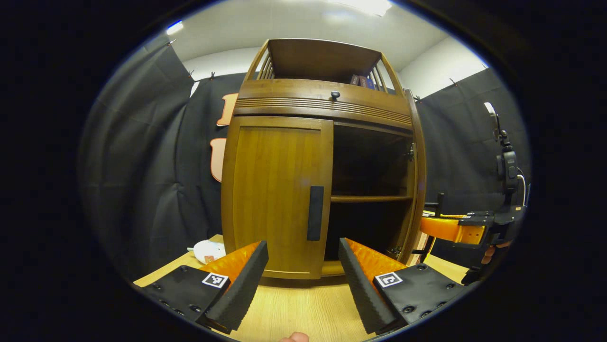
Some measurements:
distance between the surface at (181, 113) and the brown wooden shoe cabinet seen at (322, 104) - 1.027 meters
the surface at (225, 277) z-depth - 0.065 meters
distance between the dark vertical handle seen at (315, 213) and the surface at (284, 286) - 0.381 meters
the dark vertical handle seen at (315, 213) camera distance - 0.341 meters
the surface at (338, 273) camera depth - 0.396 meters
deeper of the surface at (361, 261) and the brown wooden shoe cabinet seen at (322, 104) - The brown wooden shoe cabinet seen at (322, 104)
